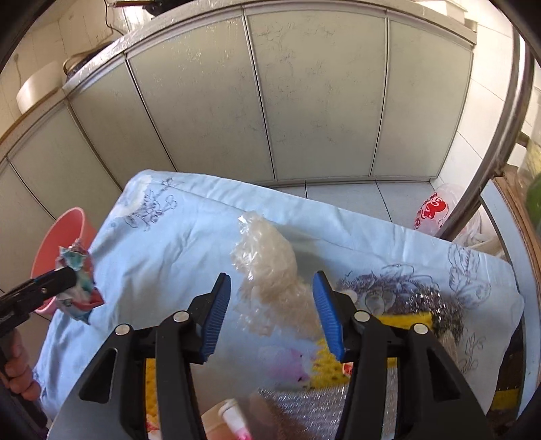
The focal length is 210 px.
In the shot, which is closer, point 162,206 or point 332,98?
point 162,206

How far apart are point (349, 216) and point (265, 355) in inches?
5.26

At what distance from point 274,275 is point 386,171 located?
830mm

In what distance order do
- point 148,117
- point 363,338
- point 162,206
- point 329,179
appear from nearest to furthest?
point 363,338, point 162,206, point 148,117, point 329,179

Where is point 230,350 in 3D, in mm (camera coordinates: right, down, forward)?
(-31, 98, 137)

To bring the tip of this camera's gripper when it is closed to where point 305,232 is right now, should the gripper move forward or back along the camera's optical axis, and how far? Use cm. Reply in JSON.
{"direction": "forward", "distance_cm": 4.8}

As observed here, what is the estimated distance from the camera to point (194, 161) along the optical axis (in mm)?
751

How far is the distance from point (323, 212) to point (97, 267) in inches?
11.02

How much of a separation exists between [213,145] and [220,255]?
2.023 feet

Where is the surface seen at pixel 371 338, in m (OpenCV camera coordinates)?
(0.037, 0.042, 0.061)

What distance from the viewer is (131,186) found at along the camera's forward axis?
0.269m

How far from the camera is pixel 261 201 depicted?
0.202m

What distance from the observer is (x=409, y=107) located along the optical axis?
50.9 centimetres

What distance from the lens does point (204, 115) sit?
0.595 metres

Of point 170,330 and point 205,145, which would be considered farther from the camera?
point 205,145

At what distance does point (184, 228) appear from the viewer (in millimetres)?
209

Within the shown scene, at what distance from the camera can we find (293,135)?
2.162ft

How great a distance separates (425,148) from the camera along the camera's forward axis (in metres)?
0.625

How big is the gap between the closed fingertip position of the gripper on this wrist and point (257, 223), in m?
0.043

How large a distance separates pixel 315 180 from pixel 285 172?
13.2 centimetres

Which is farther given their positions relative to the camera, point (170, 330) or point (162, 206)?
point (162, 206)

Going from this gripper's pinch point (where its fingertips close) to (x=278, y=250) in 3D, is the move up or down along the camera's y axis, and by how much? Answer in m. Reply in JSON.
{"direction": "up", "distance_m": 0.019}

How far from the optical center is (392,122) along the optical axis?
57.0 cm

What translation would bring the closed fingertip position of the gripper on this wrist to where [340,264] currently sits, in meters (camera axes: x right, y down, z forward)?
(0.054, -0.004, 0.029)

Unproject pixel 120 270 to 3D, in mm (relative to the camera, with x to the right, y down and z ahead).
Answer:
(-174, 55, 190)

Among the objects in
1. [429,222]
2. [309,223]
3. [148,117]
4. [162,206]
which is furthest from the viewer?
[148,117]

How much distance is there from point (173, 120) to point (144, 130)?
137mm
